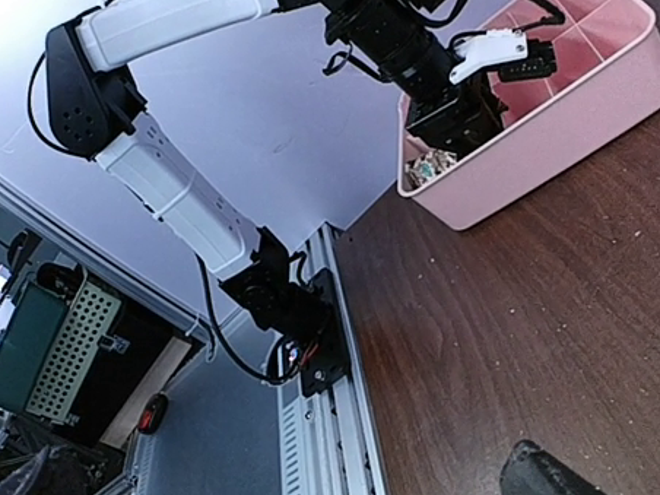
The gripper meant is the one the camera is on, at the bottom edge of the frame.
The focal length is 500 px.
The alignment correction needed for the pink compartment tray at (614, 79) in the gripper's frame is 27.7 cm to the right and 5.5 cm up.
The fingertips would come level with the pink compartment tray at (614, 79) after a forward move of 29.8 cm.
